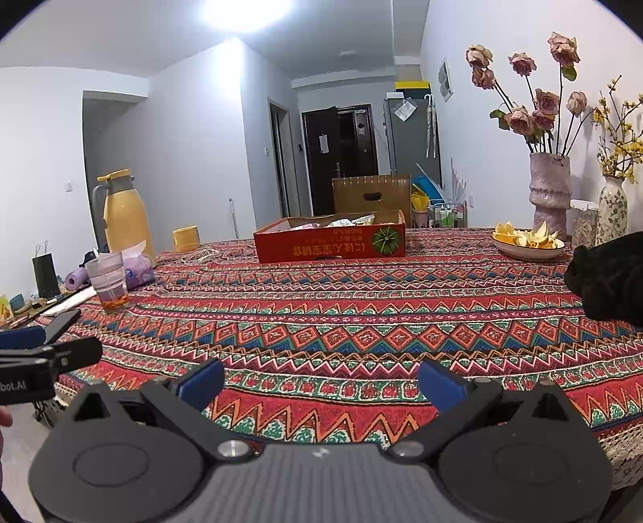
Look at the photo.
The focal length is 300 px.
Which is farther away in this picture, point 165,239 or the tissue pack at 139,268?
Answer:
Point 165,239.
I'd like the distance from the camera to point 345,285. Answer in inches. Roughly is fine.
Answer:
~19 inches.
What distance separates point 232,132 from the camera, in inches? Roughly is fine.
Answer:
~109 inches.
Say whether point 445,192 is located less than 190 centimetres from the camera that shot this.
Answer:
No.
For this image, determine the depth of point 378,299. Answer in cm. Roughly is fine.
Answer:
~42 centimetres.
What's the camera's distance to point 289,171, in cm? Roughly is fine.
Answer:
~425 centimetres.
